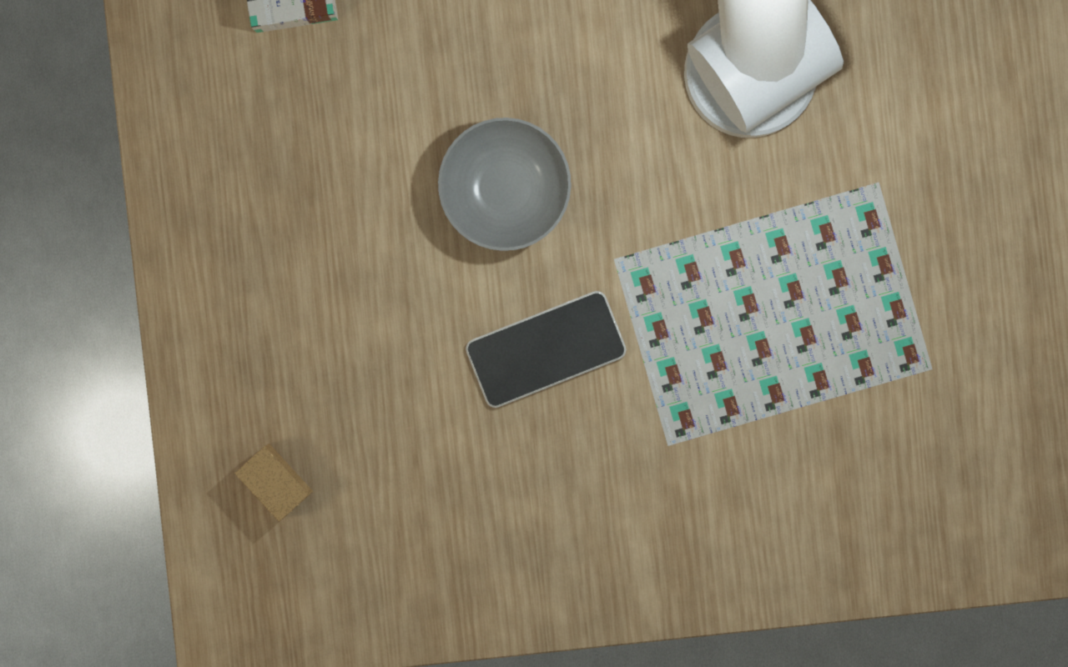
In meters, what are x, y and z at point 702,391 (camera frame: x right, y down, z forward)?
(0.181, 0.063, 1.855)

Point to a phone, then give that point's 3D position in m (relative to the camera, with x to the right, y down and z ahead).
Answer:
(546, 349), at (0.013, 0.017, 1.846)

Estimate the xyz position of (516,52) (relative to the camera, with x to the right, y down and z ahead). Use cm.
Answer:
(-1.9, -30.2, 184.8)

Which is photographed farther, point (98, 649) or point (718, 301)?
point (98, 649)

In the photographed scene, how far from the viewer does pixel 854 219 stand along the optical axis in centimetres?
185.1

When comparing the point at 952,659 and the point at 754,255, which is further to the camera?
the point at 952,659

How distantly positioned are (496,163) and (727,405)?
0.361 m

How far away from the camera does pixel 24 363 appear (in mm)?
2788

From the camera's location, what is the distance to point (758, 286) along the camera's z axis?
72.93 inches

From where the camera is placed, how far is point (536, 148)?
1831mm

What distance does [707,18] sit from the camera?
6.059ft

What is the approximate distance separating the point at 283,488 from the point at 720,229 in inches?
21.40

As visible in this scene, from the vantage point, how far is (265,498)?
1.823 m

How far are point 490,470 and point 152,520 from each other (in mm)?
1109

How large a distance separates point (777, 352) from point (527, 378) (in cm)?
27.1

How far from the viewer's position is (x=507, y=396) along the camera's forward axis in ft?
6.060

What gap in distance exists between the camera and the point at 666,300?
1853mm
